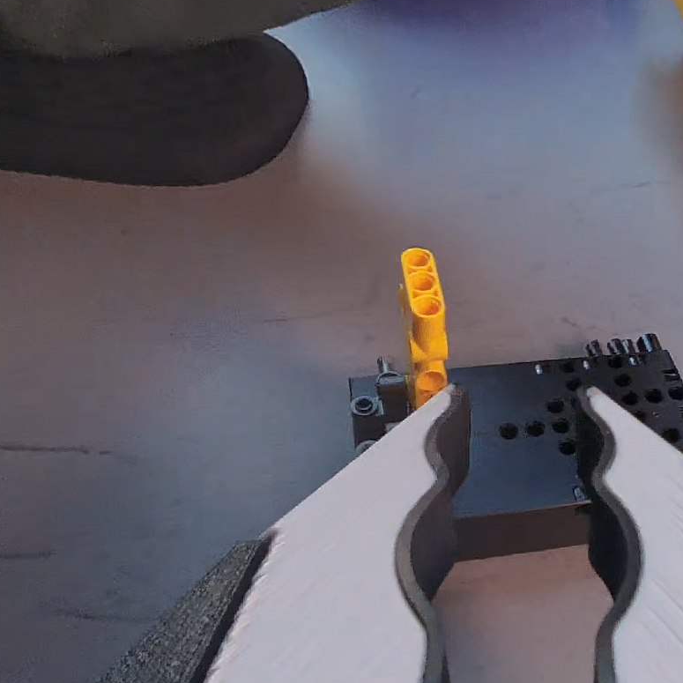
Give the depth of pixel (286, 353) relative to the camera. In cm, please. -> 27.1 centimeters.
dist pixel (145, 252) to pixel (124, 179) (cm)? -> 5.1 centimeters.
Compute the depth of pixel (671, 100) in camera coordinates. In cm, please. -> 38.8 centimeters.
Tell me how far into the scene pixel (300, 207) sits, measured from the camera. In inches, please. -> 13.2 inches.
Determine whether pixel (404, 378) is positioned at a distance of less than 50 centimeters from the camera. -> Yes.
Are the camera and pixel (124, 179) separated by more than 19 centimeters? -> Yes.
